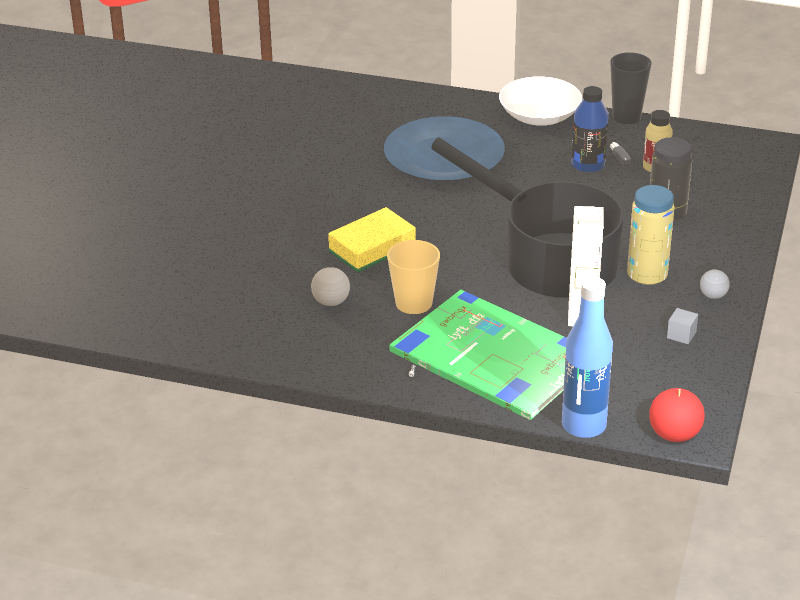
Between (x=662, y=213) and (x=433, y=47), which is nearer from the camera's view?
(x=662, y=213)

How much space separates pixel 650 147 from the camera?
2.820m

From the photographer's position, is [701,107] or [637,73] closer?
[637,73]

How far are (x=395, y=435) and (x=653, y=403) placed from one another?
4.403 ft

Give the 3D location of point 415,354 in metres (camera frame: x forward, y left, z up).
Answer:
(2.452, -0.022, -0.076)

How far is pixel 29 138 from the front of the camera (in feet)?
9.681

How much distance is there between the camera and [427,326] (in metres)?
2.503

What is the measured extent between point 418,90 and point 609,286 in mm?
647

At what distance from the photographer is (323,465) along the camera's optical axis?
352.2 cm

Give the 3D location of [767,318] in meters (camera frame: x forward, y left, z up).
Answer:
(3.895, -0.817, -0.041)

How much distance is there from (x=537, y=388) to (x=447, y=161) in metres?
0.604

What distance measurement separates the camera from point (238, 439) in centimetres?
358.8

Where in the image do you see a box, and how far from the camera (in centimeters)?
(584, 253), 244.0 centimeters

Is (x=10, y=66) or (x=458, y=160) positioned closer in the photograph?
(x=458, y=160)

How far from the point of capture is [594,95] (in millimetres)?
2777

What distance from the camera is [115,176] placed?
2853 mm

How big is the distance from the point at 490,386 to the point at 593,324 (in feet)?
0.732

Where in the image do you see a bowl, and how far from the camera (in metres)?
(540, 100), 3.022 metres

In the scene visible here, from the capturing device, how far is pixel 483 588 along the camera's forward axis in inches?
127.76
